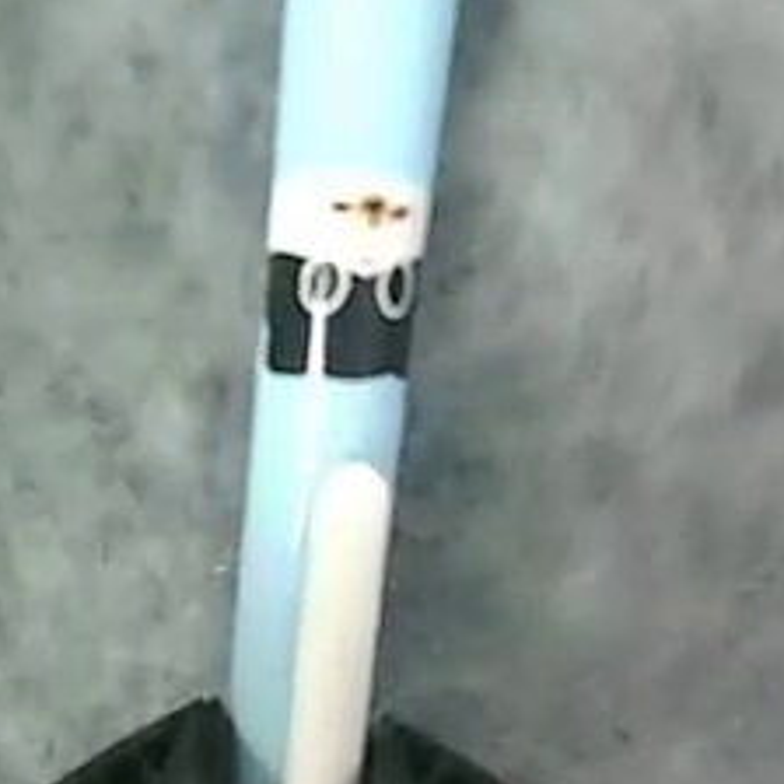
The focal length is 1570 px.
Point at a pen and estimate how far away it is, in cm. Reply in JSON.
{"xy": [365, 22], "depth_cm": 10.1}
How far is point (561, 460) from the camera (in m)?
0.121
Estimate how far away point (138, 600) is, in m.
0.125
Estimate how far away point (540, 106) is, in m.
0.113
